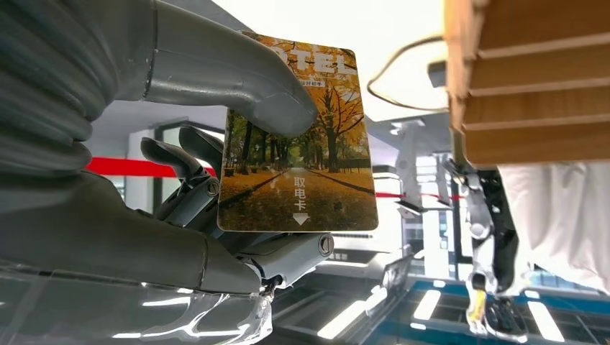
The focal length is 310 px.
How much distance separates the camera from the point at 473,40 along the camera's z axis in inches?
5.28

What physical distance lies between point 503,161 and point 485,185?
6.042ft

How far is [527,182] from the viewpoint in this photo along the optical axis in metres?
0.737

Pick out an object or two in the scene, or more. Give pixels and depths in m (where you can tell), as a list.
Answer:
- card (301,140)
- wooden organiser (532,78): 0.147 m

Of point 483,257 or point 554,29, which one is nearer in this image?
point 554,29

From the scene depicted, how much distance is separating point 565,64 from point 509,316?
7.546 feet

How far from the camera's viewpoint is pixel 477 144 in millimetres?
201

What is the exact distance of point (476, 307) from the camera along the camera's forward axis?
6.249 feet

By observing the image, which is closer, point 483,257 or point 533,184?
point 533,184

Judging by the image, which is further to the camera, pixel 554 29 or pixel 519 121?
pixel 519 121

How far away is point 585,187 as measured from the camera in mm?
686

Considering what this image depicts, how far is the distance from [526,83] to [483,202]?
6.026 ft

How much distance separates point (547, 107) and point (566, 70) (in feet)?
0.103

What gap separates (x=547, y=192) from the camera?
0.720 meters

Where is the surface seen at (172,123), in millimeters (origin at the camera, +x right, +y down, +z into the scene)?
(-1474, -591, 3455)

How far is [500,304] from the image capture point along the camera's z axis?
1.916 meters

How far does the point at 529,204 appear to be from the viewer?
2.419ft
